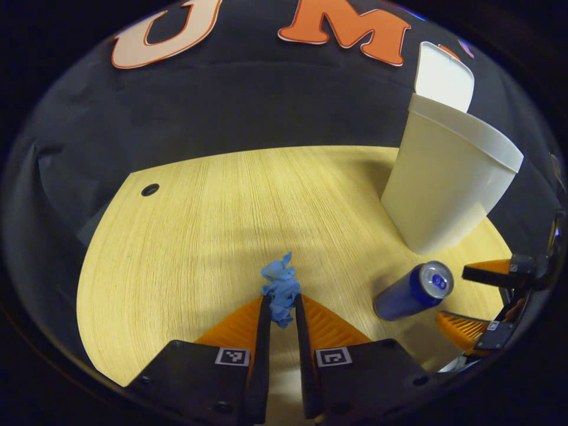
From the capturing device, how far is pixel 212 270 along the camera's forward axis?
0.940 ft

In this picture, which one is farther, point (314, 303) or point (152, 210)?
point (152, 210)

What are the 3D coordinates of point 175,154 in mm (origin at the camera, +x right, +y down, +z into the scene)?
(-348, -214, 511)

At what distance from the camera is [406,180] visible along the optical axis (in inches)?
12.16

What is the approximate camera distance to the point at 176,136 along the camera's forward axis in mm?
458

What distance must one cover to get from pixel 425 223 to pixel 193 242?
17.01 inches

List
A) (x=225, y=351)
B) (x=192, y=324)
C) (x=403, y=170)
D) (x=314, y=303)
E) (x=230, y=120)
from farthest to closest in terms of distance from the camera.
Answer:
(x=230, y=120) > (x=403, y=170) > (x=192, y=324) > (x=314, y=303) > (x=225, y=351)

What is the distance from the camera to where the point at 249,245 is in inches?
12.92

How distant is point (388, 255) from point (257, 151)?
1.680 feet

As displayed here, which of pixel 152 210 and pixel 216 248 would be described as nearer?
pixel 216 248

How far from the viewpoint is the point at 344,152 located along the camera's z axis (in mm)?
620

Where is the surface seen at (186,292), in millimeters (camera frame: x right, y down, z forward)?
(-156, 144, 250)

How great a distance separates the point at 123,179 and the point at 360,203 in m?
0.763

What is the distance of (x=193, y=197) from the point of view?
42.5 centimetres

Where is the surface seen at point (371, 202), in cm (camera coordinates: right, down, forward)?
(21.3, -2.9, 42.8)

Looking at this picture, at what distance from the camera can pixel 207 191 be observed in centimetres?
44.2

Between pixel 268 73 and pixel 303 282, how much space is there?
1.812ft

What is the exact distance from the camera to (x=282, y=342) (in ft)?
0.667

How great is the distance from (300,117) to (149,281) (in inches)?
23.77

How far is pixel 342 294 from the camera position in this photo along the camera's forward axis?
26.1 centimetres

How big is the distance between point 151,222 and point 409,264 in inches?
21.92

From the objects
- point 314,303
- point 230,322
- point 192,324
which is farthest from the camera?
point 192,324

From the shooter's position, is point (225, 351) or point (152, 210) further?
point (152, 210)
